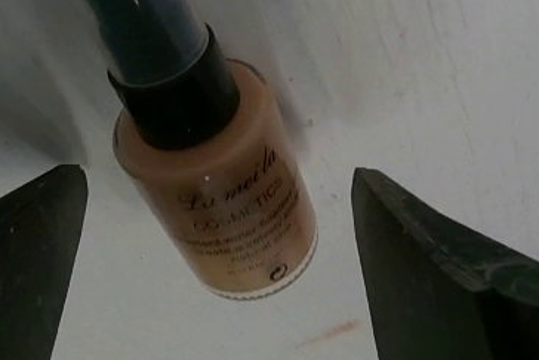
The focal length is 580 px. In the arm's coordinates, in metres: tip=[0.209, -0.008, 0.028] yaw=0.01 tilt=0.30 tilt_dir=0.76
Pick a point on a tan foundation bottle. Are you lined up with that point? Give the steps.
Tan foundation bottle: pixel (213, 174)
Going straight down, the gripper lands at: (215, 176)
Error right in the picture ≈ -0.004 m
Error up in the picture ≈ 0.025 m
Picture right, in the arm's axes = (cos(yaw), sin(yaw)) = (cos(0.01), sin(0.01)) = (1.000, 0.010)
Picture up, in the arm's axes = (-sin(yaw), cos(yaw)) = (-0.010, 1.000)
Move = error right × picture right + error up × picture up = -0.004 × (1.000, 0.010) + 0.025 × (-0.010, 1.000) = (-0.004, 0.025) m
Goal = tip + move = (0.209, -0.008) + (-0.004, 0.025) = (0.205, 0.017) m
Distance to move = √((-0.004)² + 0.025²) = 0.025 m
Lined up (within 0.02 m)? 0.025 ≥ 0.02, so no
